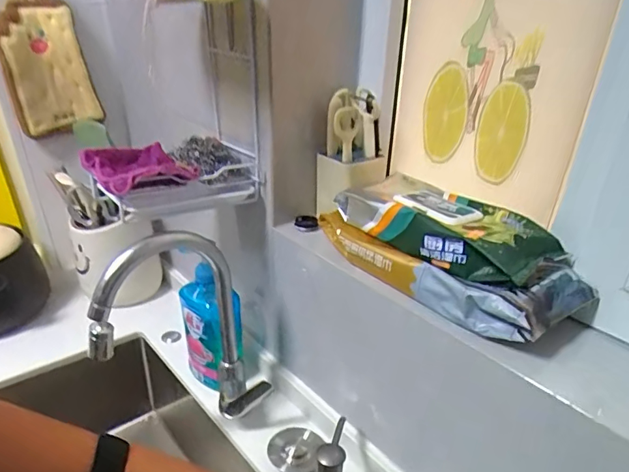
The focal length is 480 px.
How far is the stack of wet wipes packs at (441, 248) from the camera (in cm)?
56.1
